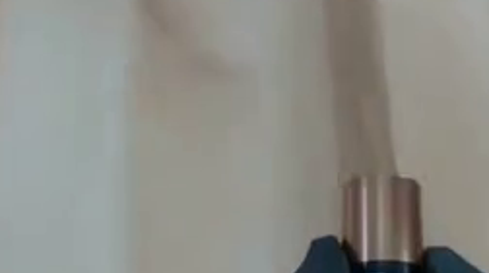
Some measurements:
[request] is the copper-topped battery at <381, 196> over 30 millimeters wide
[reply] no
